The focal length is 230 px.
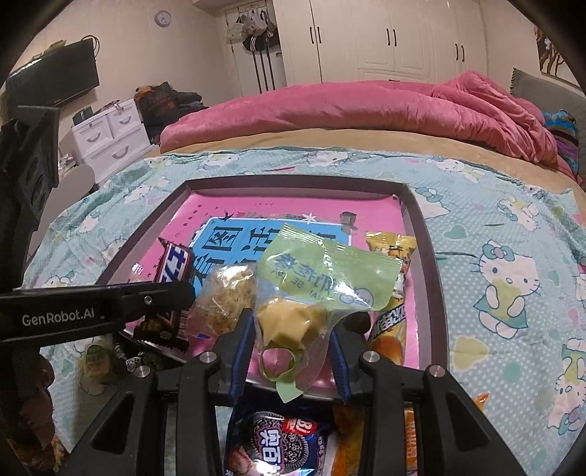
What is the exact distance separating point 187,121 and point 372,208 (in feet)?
2.39

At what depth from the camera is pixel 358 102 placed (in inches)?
18.28

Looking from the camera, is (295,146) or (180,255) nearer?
(180,255)

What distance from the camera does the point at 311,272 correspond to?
0.11 metres

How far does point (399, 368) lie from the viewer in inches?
2.79

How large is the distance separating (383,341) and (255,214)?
199 mm

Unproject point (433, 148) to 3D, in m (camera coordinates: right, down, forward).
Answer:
(0.305, -0.230, 0.371)

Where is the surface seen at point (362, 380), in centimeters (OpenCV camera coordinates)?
(2.5, 4.4, 6.8)

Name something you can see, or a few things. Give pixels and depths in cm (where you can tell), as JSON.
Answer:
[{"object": "yellow pastry", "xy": [289, 318], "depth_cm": 10.1}, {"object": "pink blanket", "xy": [329, 113], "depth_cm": 47.3}, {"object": "blue cookie pack", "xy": [278, 442], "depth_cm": 8.9}, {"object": "yellow packet", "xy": [395, 252]}, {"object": "Hello Kitty sheet", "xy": [494, 286]}, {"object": "orange packet", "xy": [410, 439]}]

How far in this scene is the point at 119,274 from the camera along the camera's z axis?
0.20m

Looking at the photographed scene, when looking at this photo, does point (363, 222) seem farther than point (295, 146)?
No

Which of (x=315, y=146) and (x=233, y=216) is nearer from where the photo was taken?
(x=233, y=216)

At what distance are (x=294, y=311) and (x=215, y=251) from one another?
14.6cm

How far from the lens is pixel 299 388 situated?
0.10 metres

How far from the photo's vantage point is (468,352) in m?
0.12

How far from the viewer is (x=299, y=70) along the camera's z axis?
1.83 meters

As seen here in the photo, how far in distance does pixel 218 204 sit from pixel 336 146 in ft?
0.84

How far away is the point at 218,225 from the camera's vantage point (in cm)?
25.5
